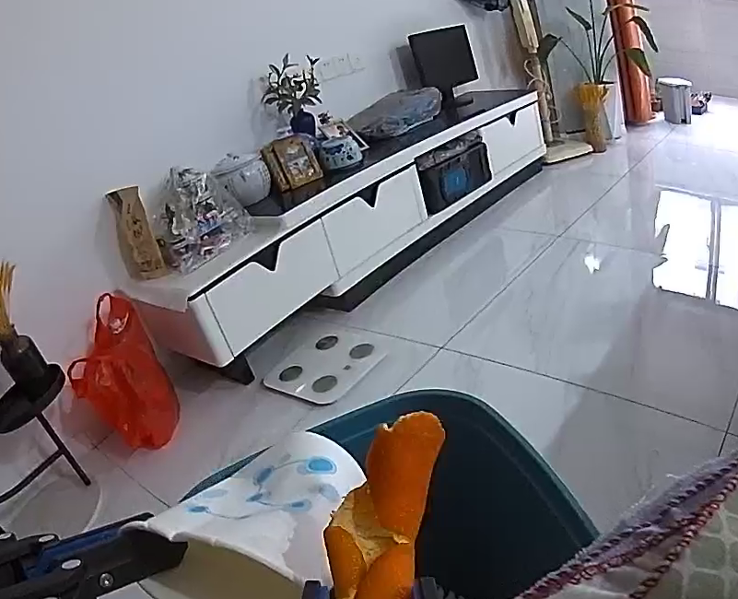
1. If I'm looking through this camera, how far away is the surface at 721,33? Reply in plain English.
The camera is 3.43 metres from the surface at 721,33.
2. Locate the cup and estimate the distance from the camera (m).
263,546, 0.16 metres
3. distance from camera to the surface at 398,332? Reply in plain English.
The depth is 1.69 metres.
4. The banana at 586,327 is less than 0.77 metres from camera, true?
This image doesn't seem to have a banana in it.
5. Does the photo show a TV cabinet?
yes
